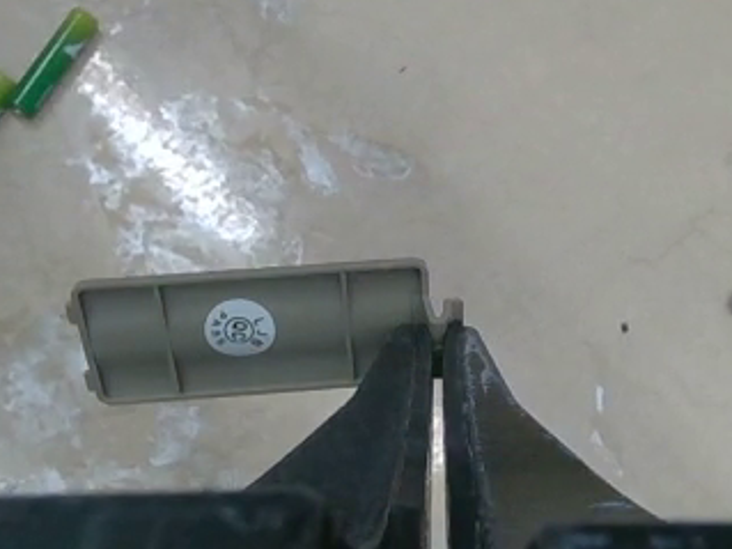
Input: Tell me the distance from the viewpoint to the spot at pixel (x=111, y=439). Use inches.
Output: 11.9
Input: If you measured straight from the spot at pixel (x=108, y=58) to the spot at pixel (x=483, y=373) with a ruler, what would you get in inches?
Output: 10.1
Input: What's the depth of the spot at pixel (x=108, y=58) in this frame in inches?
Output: 13.1
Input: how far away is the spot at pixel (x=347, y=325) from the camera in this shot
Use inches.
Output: 5.9
